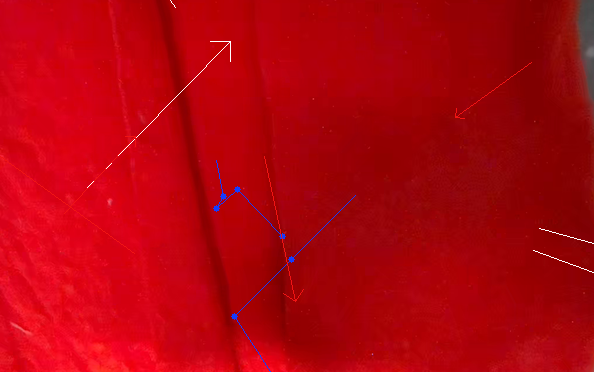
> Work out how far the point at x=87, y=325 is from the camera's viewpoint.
approximately 14.0cm
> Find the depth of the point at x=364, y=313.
approximately 15.0cm
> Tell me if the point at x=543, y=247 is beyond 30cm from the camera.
no
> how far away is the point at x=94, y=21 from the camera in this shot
approximately 14.5cm
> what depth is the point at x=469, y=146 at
approximately 15.7cm
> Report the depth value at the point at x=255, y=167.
approximately 15.0cm
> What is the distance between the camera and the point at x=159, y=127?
approximately 14.5cm
